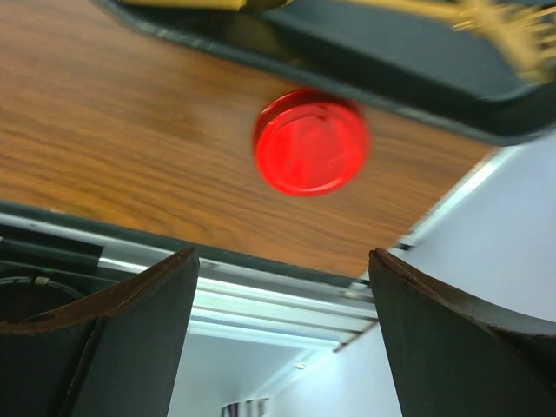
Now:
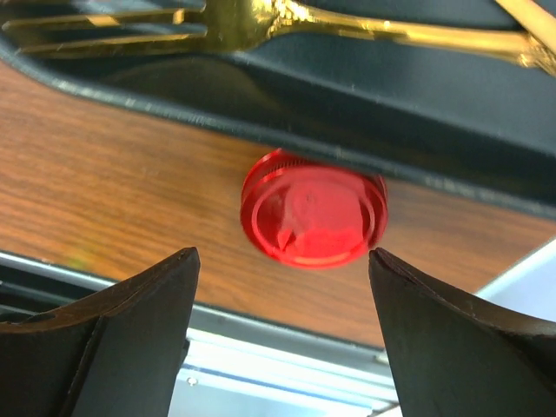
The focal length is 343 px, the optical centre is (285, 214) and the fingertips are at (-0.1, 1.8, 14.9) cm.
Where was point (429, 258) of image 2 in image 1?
[395, 188]
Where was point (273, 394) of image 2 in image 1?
[256, 337]
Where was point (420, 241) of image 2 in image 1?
[388, 173]
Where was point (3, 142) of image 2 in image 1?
[41, 87]
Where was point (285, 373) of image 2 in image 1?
[268, 314]
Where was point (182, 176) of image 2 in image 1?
[205, 119]
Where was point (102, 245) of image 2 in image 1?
[117, 190]
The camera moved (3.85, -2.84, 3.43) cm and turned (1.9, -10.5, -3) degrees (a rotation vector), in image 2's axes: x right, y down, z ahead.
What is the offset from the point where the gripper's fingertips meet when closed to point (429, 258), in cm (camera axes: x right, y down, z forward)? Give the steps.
In image 1: (395, 188)
Lens distortion: small
Without the rotation = (395, 188) rotated by (-1.9, 10.5, 3) degrees = (470, 206)
Shift in y = 206 - 258 = -52 px
Pixels from centre = 206 - 214 = -8 px
Depth = (focal length × move down - pixels from centre × move ahead) / shift = (343 × (-2.84) - (-8) × 3.43) / (-52) = (-974.12 - (-27.44)) / (-52) = -946.68 / (-52) = 18.2 cm
Right of the camera = (x - centre x) × depth / focal length = (429 - 285) × 18.2 / 343 = 7.6 cm
Down from the camera = (y - centre y) × depth / focal length = (258 - 214) × 18.2 / 343 = 2.3 cm
From the fingertips = (right, down, depth) - fingertips = (7.6, 2.3, 18.2) - (-0.1, 1.8, 14.9) = (7.7, 0.5, 3.3) cm
Between the fingers? no
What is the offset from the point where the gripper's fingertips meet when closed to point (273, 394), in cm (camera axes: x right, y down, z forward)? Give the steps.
In image 1: (256, 337)
Lens distortion: small
Without the rotation = (256, 337) rotated by (-1.9, 10.5, 3) degrees = (312, 350)
Shift in y = 350 - 394 = -44 px
Pixels from centre = 350 - 214 = 136 px
Depth = (focal length × move down - pixels from centre × move ahead) / shift = (343 × (-2.84) - 136 × 3.43) / (-44) = (-974.12 - 466.48) / (-44) = -1440.6 / (-44) = 32.7 cm
Right of the camera ≈ -1.1 cm
Down from the camera ≈ 17.4 cm
From the fingertips = (right, down, depth) - fingertips = (-1.1, 17.4, 32.7) - (-0.1, 1.8, 14.9) = (-1.0, 15.6, 17.8) cm
Between the fingers? no
